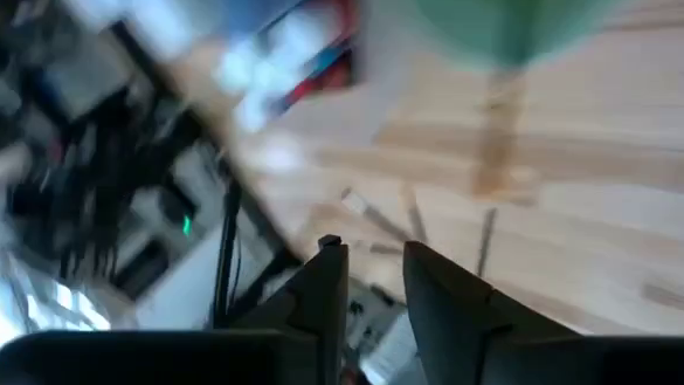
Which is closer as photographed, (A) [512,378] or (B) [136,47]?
(A) [512,378]

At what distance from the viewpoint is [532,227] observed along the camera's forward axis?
1.144 ft

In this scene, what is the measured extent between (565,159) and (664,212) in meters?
0.072

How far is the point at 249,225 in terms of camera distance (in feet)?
2.874

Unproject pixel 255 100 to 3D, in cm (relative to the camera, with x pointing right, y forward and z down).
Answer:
(-6.6, 28.9, -7.0)

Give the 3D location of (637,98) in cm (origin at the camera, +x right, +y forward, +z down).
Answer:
(17.3, 22.1, -5.5)

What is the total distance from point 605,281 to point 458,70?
0.234 m

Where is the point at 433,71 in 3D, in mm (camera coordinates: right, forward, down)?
(71, 295, -93)

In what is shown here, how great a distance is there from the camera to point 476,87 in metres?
0.281

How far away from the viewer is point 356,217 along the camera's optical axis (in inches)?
21.71

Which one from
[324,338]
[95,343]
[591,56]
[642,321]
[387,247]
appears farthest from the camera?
[387,247]

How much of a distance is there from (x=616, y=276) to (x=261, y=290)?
2.165 feet

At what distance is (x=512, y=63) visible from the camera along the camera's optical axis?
9.89 inches

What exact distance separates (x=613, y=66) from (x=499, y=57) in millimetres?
64

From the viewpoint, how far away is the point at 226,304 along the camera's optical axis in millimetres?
781

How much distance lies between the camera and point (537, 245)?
14.20 inches

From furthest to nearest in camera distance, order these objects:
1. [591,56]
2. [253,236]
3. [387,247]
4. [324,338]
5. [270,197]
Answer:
1. [253,236]
2. [270,197]
3. [387,247]
4. [591,56]
5. [324,338]

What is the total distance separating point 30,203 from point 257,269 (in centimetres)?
47.8

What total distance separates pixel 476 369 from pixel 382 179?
0.383m

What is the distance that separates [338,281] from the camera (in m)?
0.080

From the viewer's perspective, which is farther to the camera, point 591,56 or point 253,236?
point 253,236

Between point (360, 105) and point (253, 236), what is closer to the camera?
point (360, 105)

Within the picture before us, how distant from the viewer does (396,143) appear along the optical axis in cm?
38.2
